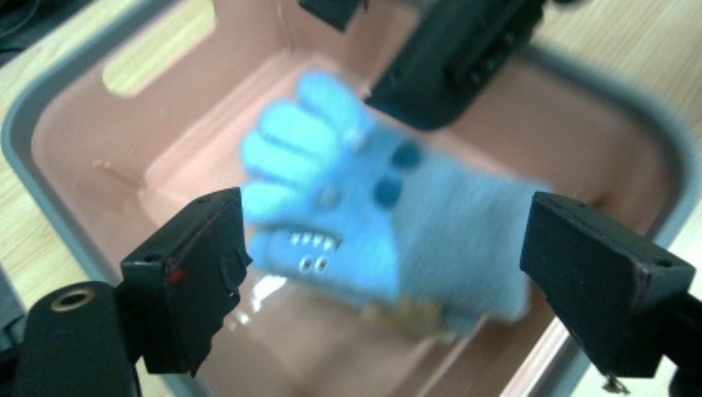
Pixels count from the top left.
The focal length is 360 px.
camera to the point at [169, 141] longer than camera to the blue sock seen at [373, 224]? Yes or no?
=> yes
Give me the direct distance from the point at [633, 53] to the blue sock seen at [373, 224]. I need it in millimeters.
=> about 244 mm
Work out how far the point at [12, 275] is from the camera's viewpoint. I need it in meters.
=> about 0.239 m
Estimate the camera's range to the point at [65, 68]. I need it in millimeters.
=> about 191 mm
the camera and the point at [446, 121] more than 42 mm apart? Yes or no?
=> yes
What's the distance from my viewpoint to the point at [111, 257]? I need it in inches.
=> about 6.2 in
